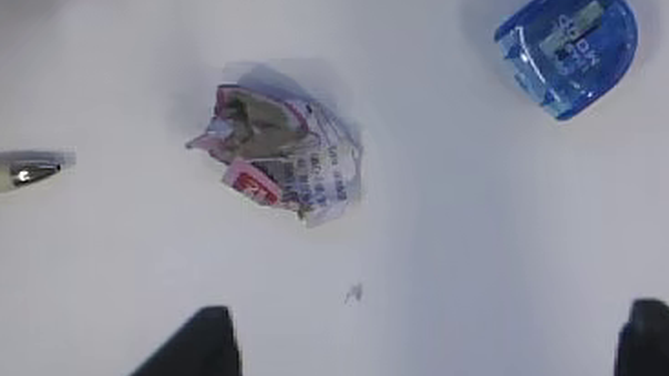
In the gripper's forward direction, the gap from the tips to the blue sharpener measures 6 inches.
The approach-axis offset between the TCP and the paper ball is 6 inches.
